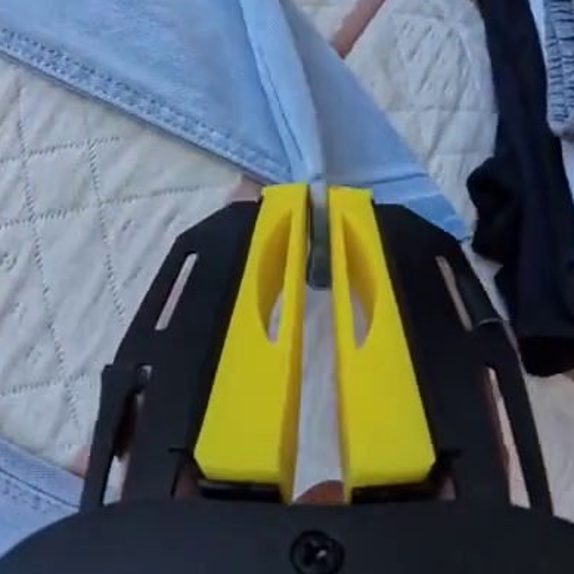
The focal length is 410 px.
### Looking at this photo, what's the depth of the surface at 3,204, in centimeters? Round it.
About 13 cm from the camera.

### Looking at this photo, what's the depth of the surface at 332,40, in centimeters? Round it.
About 18 cm from the camera.

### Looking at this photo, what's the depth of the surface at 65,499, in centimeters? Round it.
About 13 cm from the camera.

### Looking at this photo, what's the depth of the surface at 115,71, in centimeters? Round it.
About 14 cm from the camera.

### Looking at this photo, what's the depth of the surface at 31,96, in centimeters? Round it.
About 13 cm from the camera.

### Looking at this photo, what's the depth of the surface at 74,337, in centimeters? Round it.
About 14 cm from the camera.

